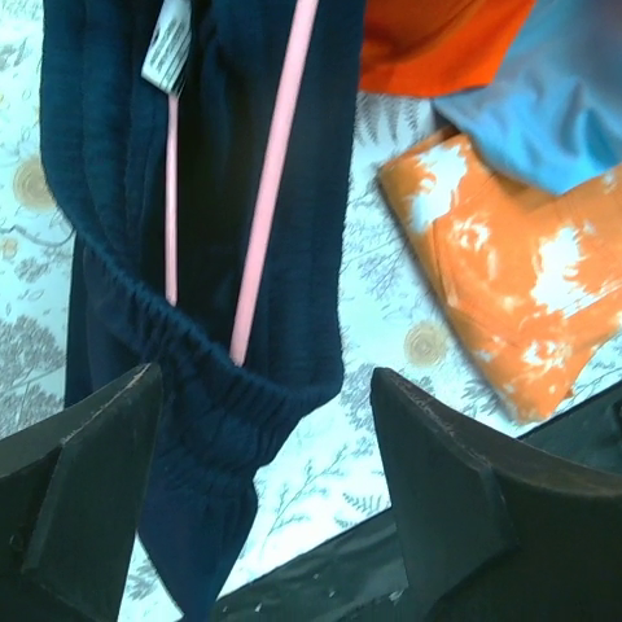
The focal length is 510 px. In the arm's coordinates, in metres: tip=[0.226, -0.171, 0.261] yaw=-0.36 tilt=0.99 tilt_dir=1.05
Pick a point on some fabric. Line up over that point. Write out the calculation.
Fabric: pixel (592, 84)
Going straight down, the gripper lands at: (189, 368)
Offset right in the picture ~ 0.293 m
Offset up in the picture ~ 0.218 m
Picture right, in the arm's axes = (cos(yaw), sin(yaw)) = (cos(-0.36), sin(-0.36)) = (0.936, -0.352)
Picture up, in the arm's axes = (-sin(yaw), cos(yaw)) = (0.352, 0.936)
Move = offset right * picture right + offset up * picture up = 0.293 * (0.936, -0.352) + 0.218 * (0.352, 0.936) = (0.351, 0.101) m
New position = tip + move = (0.226, -0.171) + (0.351, 0.101) = (0.577, -0.070) m
Length of the move = sqrt(0.351**2 + 0.101**2) = 0.365 m
Lined up to begin with (within 0.02 m)? 0.365 >= 0.02, so no
